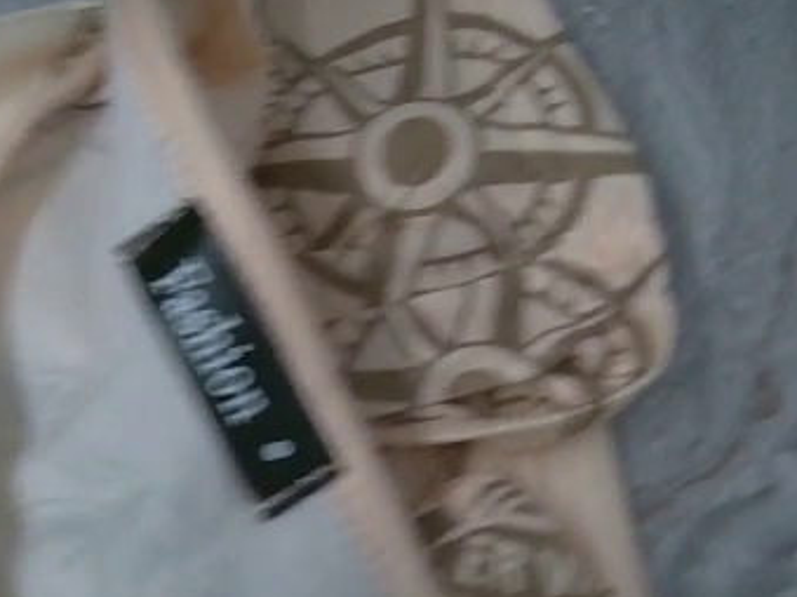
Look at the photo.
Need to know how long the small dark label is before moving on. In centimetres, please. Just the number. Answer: 5.0
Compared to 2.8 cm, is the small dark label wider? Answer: nope
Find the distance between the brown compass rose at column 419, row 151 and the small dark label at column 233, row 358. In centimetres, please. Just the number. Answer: 6.3
